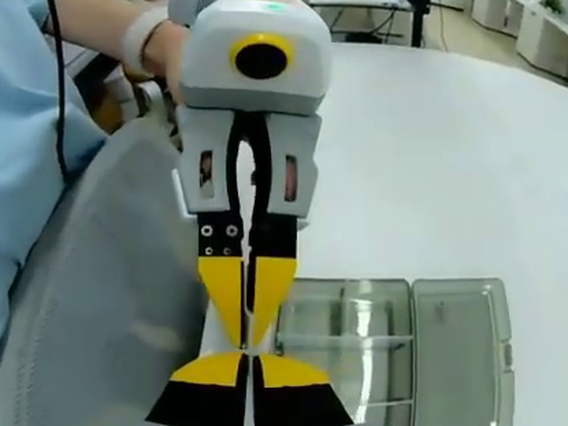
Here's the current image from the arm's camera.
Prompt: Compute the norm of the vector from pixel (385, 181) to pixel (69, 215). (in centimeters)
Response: About 35.8cm.

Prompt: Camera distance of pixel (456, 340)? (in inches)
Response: About 8.4in.

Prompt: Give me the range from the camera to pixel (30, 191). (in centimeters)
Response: About 15.8cm.

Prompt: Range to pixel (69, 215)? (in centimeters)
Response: About 20.4cm.

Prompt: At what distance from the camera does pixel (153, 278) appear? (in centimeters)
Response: About 28.5cm.

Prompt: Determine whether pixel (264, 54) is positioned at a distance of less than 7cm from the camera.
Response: Nope.

